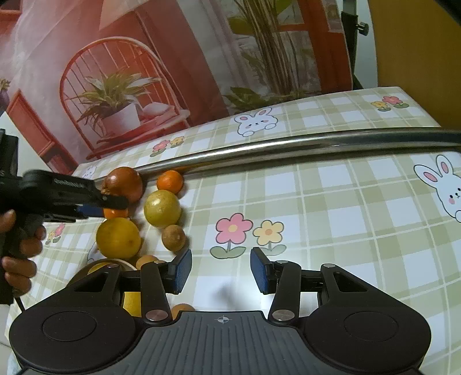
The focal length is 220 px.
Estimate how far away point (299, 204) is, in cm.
21.6
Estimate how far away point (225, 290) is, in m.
0.189
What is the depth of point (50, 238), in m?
0.384
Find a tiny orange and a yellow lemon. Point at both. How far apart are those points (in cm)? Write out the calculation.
Tiny orange: pixel (170, 180), depth ≈ 28.6 cm
Yellow lemon: pixel (117, 236), depth ≈ 22.9 cm
Difference in the image plane ≈ 8.6 cm
Depth difference = 28.6 − 22.9 = 5.7 cm
Straight-line distance = √(difference in the image plane² + depth difference²) = √(8.6² + 5.7²) = 10.3 cm
